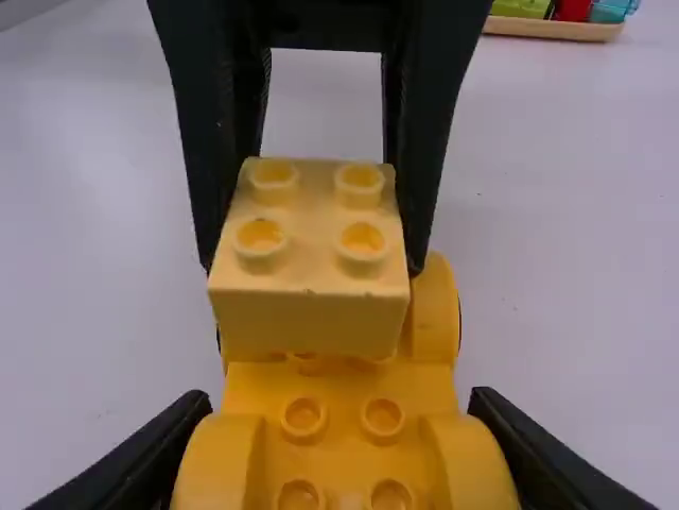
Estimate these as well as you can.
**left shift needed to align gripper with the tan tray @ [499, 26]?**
no

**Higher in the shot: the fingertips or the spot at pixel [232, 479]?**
The fingertips are higher in the shot.

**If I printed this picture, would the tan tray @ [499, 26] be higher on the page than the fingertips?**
Yes.

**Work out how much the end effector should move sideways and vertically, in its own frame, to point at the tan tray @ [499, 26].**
You'd move 13.2 cm right and 9.8 cm up.

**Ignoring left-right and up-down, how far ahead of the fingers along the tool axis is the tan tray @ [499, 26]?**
I'd say 33.1 cm.

